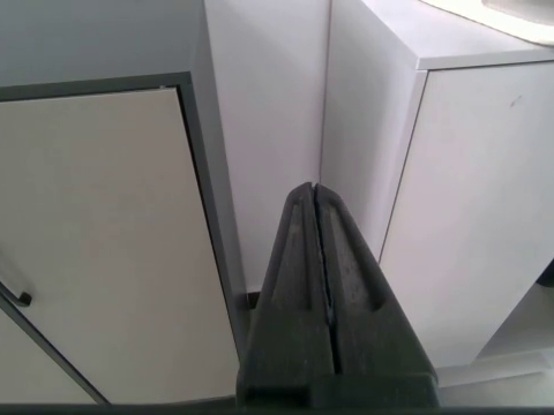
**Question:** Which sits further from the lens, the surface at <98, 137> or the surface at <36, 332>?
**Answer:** surface at <36, 332>

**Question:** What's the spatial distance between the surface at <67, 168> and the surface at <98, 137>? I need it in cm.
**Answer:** 4.4

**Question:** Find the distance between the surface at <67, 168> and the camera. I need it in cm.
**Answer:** 33.3

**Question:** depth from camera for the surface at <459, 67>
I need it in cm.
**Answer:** 31.6

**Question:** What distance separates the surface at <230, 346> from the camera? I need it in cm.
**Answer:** 56.1

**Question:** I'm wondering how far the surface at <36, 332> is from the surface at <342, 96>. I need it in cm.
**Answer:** 50.1

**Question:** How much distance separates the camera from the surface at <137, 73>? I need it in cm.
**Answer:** 30.5

